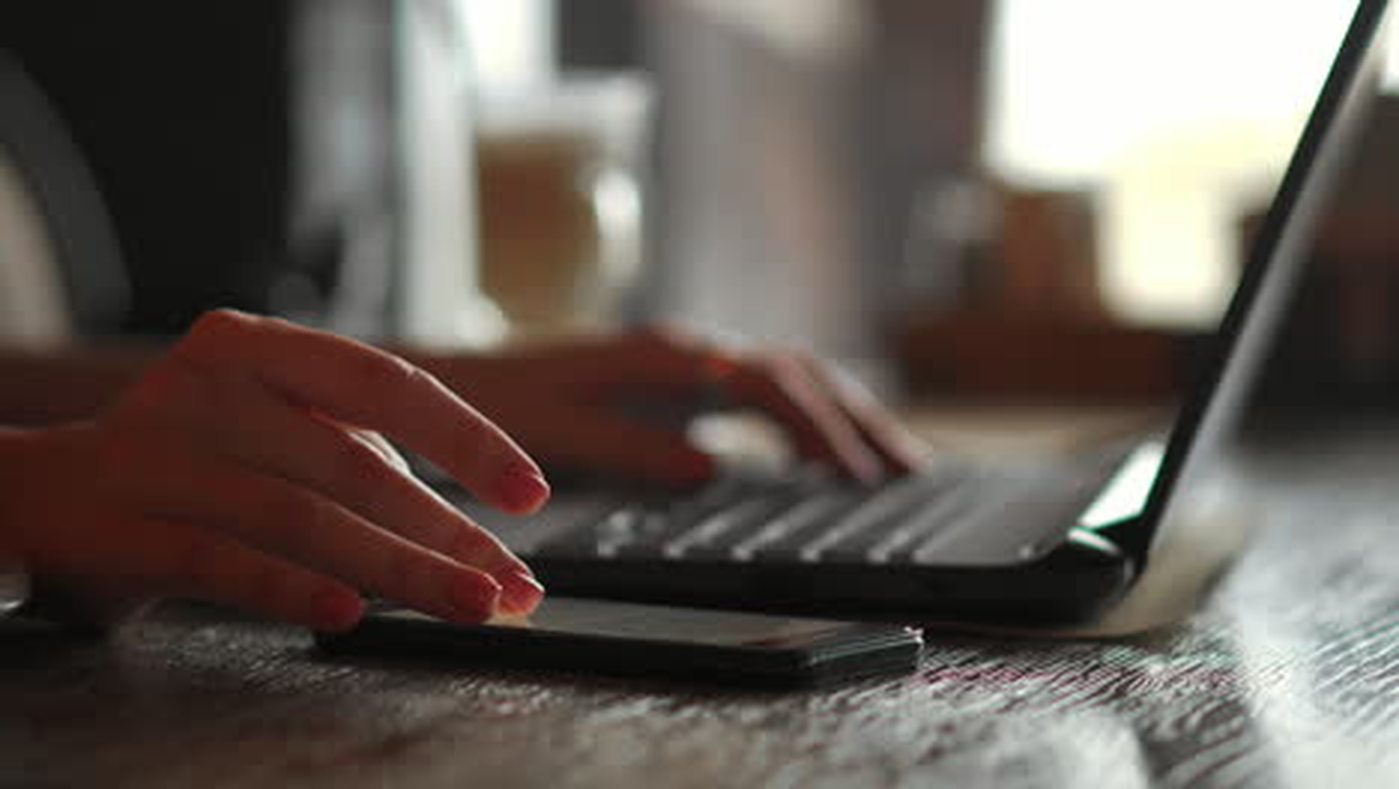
<question>Please tell me how long the smartphone near column 647, row 641 is.</question>
<answer>about 130 mm</answer>
<question>distance from camera to the smartphone near column 647, row 641?</question>
<answer>about 541 mm</answer>
